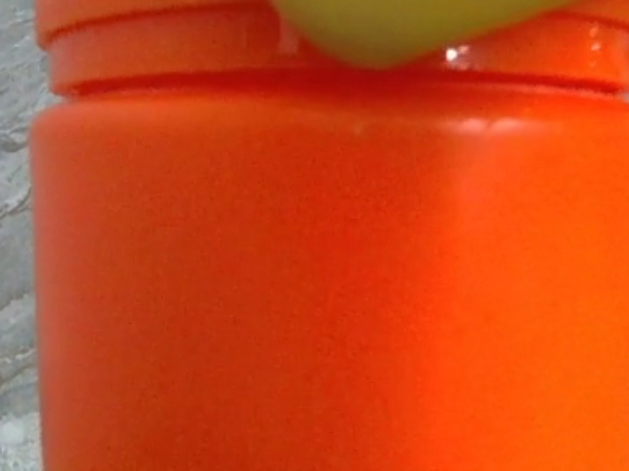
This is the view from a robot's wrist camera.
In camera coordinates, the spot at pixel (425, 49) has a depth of 4.4 cm.
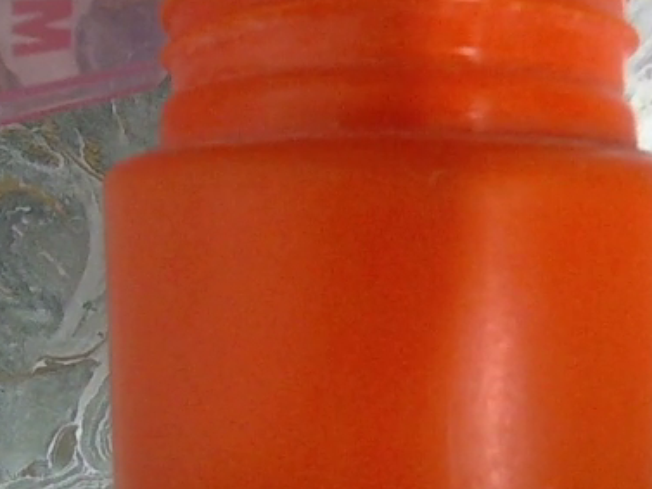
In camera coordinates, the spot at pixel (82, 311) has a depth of 13.8 cm.
